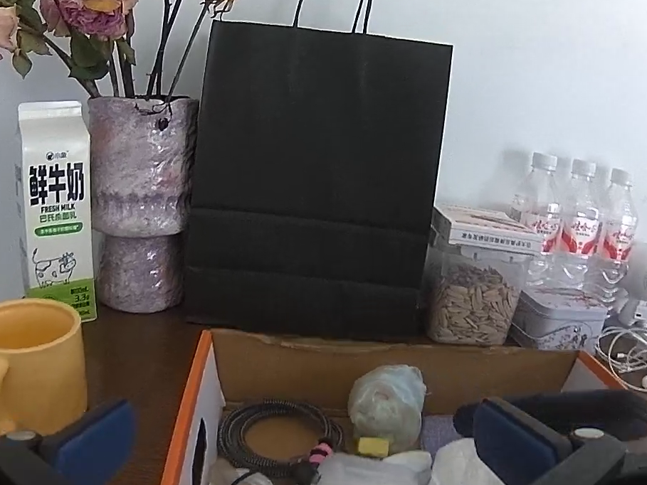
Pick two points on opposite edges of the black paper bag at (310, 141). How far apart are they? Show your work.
Real size ~ 24.7 cm
Edges: (198, 127), (439, 157)
Apparent size = sqrt((439 - 198)**2 + (157 - 127)**2) = 243 px
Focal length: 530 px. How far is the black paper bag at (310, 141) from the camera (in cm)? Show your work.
Depth = focal length * real size / apparent size = 530 * 24.7 / 243 = 53.9 cm
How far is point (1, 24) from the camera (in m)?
0.384
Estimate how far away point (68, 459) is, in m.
0.096
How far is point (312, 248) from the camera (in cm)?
55.6
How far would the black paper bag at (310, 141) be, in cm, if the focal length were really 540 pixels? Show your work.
Depth = focal length * real size / apparent size = 540 * 24.7 / 243 = 54.9 cm
